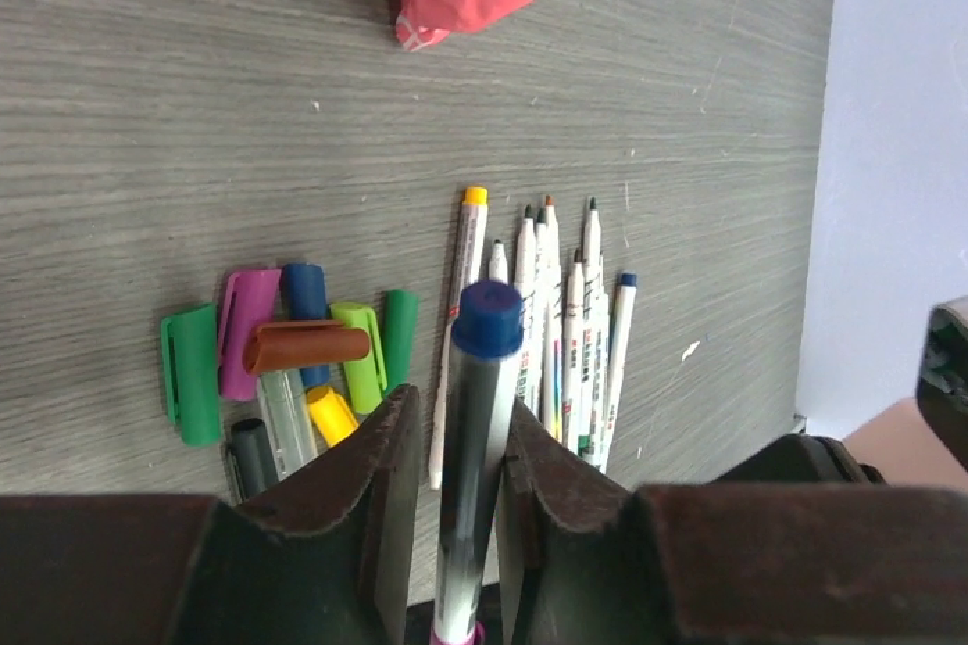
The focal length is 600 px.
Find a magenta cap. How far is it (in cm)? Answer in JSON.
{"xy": [252, 286], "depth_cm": 18.0}
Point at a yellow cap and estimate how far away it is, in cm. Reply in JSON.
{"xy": [334, 418], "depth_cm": 20.9}
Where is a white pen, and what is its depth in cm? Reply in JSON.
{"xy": [472, 228], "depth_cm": 24.8}
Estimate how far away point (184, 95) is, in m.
0.17
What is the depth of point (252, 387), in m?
0.19
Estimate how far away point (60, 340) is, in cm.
15.5
